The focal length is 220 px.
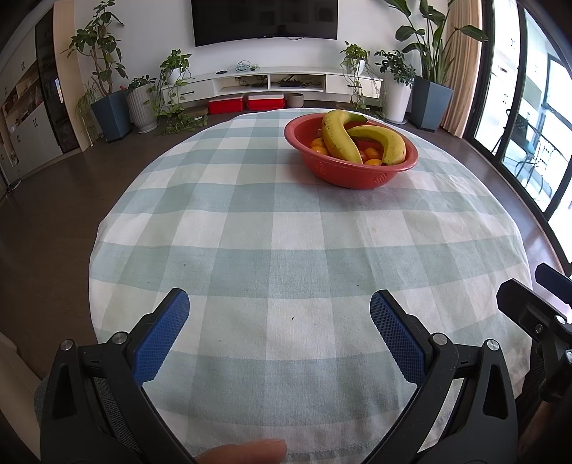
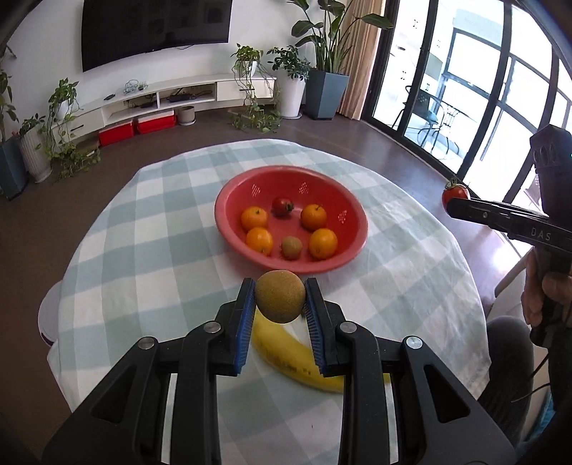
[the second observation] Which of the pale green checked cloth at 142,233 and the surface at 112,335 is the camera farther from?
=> The pale green checked cloth at 142,233.
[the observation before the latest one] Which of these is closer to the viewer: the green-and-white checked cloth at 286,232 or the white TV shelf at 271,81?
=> The green-and-white checked cloth.
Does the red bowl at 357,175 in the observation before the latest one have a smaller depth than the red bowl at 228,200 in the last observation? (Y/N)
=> Y.
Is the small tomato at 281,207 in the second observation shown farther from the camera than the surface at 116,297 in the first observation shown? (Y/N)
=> Y.
